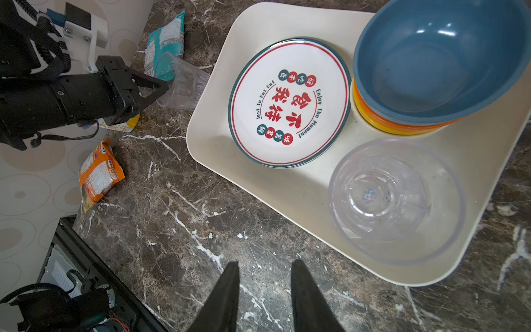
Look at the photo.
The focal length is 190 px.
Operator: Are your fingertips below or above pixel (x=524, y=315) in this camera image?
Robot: above
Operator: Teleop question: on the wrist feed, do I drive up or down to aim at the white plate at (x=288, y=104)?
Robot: up
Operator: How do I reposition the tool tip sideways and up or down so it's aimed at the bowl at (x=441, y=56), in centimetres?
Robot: right: 17.2 centimeters and up: 9.5 centimeters
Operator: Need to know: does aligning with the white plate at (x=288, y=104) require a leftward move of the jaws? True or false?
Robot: false
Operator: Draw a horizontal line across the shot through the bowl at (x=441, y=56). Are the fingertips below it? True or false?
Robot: true
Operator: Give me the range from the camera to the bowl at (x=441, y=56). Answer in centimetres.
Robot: roughly 17.9 centimeters
